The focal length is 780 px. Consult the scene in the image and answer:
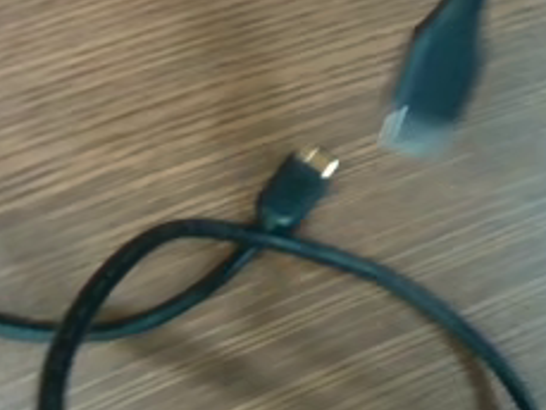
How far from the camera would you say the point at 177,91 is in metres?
0.247

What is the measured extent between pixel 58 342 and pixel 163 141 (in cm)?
6.7

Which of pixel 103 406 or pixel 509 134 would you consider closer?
pixel 103 406

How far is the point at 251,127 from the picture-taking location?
0.249 m

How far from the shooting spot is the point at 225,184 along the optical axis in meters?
0.246

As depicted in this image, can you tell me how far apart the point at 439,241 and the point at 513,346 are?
4.4 centimetres

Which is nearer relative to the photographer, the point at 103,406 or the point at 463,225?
the point at 103,406

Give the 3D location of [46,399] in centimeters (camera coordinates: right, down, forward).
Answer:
(-6.5, 5.7, 23.3)

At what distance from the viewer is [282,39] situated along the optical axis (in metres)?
0.253

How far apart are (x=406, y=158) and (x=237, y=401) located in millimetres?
95

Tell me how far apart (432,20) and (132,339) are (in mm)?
142

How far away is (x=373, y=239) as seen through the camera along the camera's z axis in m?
0.250

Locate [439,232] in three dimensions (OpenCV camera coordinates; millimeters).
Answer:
(56, 9, 253)

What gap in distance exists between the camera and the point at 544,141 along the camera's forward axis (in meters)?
0.262

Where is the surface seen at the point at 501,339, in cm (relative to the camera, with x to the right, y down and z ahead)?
(7.7, 4.6, 25.2)

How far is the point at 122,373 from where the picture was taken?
23.6cm

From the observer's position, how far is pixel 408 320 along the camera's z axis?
0.249 metres

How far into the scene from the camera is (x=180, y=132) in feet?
0.806

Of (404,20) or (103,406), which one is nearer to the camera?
(103,406)

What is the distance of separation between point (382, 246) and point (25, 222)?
108 millimetres

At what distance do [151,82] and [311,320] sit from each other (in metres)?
0.088
